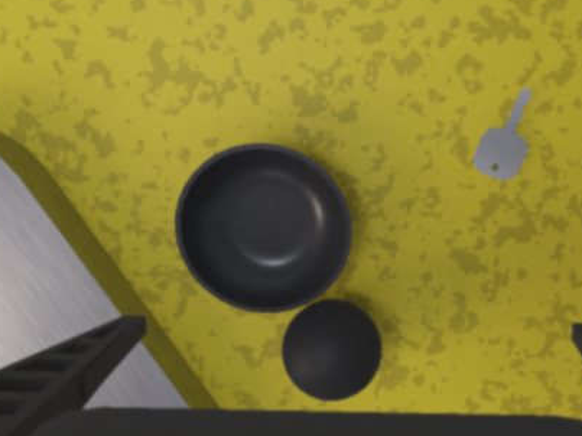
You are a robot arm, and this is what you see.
- Which is closer to the end-of-arm tool, the ball at [331, 350] or the bowl at [263, 228]?
= ball
- sideways offset the key at [503, 145] vs gripper
(in cm)
= right 6.9
- How far do I need to slide sideways to line up with the tray at [15, 276]? (in cm)
= left 20.6
- Would the gripper have to move left or right to meet the spot at pixel [200, 341]?
= left
- Please say whether the spot at pixel [194, 116] lies to the right of the robot's hand. Answer yes or no.
= no
- Along the approach vector, what's the offset from the TCP to the key at [503, 145]? (in cm) Leave out the unit.
= 20.0
